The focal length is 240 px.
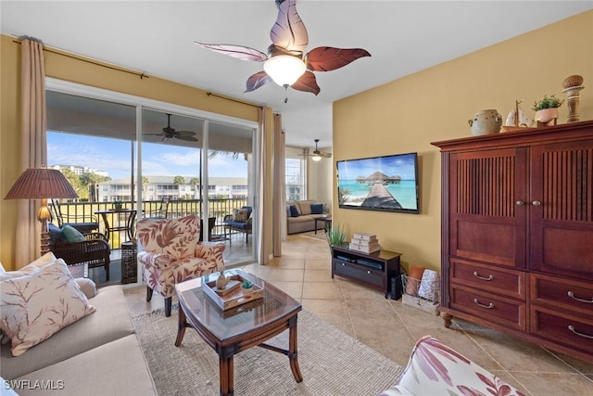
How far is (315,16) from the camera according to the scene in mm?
1976

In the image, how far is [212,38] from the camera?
2314 millimetres

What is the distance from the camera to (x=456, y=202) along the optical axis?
7.04ft

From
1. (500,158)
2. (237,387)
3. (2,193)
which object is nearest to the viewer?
(237,387)

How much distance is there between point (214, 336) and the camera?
1.28 m

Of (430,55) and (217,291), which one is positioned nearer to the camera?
(217,291)

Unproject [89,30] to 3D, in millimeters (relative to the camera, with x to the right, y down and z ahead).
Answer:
(-1873, -1517, 2188)

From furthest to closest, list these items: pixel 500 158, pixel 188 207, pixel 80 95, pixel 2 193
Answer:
pixel 188 207 > pixel 80 95 > pixel 2 193 > pixel 500 158

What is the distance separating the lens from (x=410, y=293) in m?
2.68

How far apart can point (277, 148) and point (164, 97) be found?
1987 mm

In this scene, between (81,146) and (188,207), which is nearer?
(81,146)

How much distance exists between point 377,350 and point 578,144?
6.52 ft

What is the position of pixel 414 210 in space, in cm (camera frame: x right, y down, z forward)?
(144, 16, 294)

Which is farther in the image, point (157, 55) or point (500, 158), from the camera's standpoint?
point (157, 55)

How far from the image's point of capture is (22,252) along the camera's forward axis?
2285 millimetres

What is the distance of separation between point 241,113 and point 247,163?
850 millimetres

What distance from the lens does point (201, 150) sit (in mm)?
3699

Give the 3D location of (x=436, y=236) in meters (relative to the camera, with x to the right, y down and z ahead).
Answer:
(1.63, 0.44, 2.80)

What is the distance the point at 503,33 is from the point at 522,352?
273 centimetres

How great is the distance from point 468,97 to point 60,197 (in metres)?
3.97

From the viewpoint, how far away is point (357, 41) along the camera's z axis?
2318mm

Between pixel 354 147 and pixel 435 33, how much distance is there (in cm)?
169

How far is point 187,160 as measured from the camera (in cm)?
361
